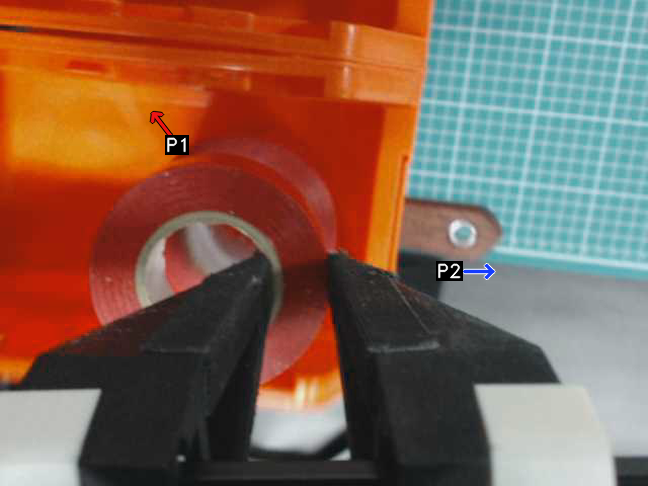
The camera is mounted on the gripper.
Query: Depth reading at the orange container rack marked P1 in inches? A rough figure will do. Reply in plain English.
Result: Seen from the camera, the orange container rack marked P1 lies at a depth of 10 inches.
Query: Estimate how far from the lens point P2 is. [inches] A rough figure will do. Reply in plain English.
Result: The camera is separated from point P2 by 19 inches.
